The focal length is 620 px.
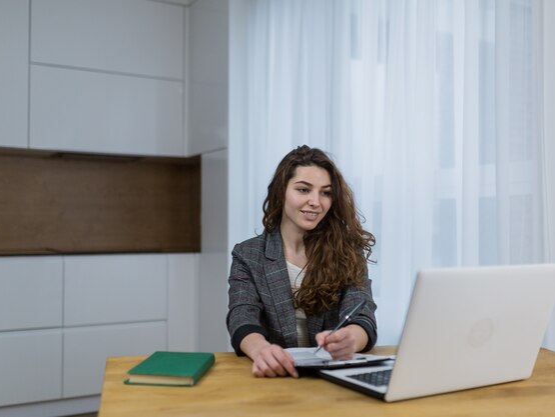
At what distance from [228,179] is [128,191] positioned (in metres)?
1.03

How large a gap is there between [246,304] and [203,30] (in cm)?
256

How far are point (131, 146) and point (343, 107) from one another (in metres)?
1.70

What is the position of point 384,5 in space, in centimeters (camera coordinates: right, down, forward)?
(45, -85, 259)

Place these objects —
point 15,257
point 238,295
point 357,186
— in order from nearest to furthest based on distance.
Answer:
point 238,295 → point 357,186 → point 15,257

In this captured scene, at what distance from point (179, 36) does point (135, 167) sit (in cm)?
94

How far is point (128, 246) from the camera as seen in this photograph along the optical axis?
434 cm

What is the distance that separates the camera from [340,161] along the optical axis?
2840mm

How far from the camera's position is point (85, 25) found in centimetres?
384

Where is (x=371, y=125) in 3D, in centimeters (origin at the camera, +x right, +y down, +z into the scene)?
(40, -35, 266)

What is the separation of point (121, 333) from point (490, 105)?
2663 mm

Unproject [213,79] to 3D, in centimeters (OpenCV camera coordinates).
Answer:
(-39, -79, 382)

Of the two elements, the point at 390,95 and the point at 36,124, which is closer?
the point at 390,95

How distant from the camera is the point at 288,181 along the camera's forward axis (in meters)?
1.98

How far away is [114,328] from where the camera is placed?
12.6ft

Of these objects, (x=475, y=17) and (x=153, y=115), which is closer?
(x=475, y=17)

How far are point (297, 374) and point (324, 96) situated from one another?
73.7 inches

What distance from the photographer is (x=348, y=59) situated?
111 inches

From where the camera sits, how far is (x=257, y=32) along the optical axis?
11.8ft

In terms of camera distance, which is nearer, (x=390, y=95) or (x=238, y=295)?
(x=238, y=295)

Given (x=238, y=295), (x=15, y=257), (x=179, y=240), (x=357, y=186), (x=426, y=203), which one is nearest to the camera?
(x=238, y=295)

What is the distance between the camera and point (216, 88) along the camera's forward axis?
3.78m

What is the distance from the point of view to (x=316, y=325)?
1.94 metres
